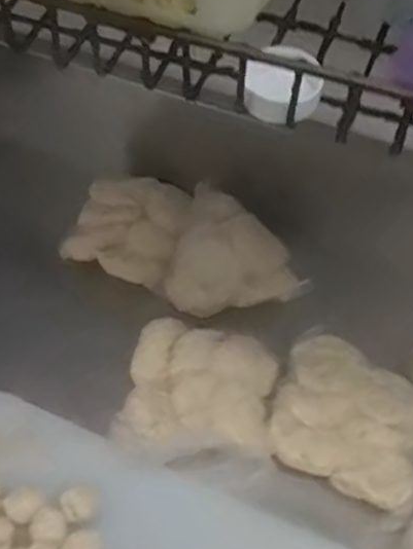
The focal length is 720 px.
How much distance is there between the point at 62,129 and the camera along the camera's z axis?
4.561ft

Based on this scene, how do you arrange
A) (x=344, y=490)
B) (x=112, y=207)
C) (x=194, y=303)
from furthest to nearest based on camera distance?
1. (x=112, y=207)
2. (x=194, y=303)
3. (x=344, y=490)

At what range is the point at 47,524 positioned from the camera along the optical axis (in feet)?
1.91

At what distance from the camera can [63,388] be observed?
720 millimetres

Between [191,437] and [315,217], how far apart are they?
0.33 m

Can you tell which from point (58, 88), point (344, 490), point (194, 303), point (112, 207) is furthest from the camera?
point (58, 88)

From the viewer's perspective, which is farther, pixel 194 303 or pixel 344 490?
pixel 194 303

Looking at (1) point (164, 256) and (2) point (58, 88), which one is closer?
(1) point (164, 256)

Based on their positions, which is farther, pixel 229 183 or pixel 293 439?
pixel 229 183

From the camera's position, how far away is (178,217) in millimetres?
770

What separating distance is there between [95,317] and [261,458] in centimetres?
22.3

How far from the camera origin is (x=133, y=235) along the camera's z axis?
779 millimetres

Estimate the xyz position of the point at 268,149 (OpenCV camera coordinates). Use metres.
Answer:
(0.071, -0.145, 0.830)

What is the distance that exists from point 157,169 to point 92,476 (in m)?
0.38

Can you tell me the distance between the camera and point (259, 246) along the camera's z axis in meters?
0.74

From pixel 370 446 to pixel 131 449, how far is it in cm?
21.0

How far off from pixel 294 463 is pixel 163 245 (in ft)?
0.86

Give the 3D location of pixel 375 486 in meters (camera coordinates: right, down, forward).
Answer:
(0.144, 0.182, 0.631)

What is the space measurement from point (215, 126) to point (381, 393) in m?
0.34

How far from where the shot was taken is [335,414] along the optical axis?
0.66 m

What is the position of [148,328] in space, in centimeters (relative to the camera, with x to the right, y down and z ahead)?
(-5.6, 5.2, 69.3)

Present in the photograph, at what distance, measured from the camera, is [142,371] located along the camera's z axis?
2.241 feet

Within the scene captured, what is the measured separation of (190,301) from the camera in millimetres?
722
